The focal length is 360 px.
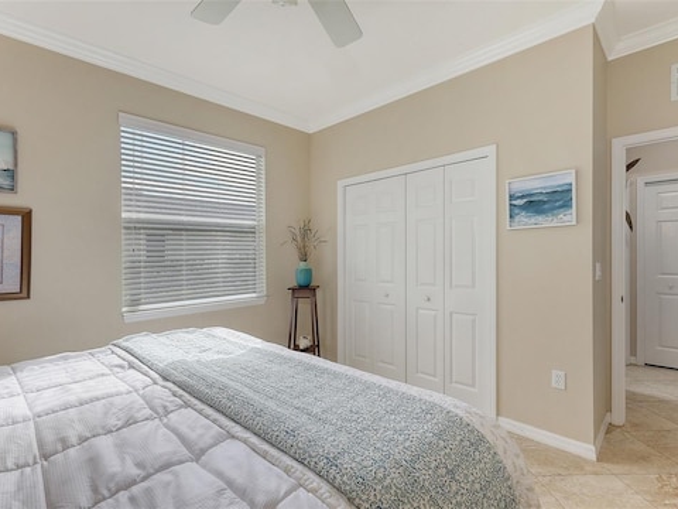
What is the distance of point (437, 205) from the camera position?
9.49 ft

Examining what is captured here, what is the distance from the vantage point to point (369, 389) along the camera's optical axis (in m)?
1.26

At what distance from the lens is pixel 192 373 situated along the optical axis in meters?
1.40

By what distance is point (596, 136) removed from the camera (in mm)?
2272

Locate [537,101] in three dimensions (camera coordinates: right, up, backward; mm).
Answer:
(1289, 1000, -2379)

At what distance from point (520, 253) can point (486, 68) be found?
53.1 inches

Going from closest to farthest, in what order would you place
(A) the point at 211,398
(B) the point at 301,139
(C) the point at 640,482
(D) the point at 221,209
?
(A) the point at 211,398, (C) the point at 640,482, (D) the point at 221,209, (B) the point at 301,139

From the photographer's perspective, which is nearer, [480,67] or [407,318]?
[480,67]

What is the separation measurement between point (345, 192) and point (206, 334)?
2029 mm

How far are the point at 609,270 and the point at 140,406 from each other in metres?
2.90

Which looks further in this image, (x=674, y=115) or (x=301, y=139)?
(x=301, y=139)

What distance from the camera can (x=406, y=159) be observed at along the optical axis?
3.08 metres

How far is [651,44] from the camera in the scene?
2438 mm

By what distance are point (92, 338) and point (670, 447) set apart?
384cm

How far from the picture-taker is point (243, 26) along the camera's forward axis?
7.44 feet

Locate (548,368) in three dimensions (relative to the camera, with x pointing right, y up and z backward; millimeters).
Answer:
(1346, -732, -2352)

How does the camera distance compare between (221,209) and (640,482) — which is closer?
(640,482)

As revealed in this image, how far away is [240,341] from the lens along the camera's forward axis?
1.93 meters

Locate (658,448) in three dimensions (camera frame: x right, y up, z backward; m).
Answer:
(1.99, -1.21, -2.29)

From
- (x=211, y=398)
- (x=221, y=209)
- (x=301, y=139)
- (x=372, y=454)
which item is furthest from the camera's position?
(x=301, y=139)

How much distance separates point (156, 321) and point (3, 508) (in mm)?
2181

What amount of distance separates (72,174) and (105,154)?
0.83ft

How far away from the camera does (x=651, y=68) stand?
245cm
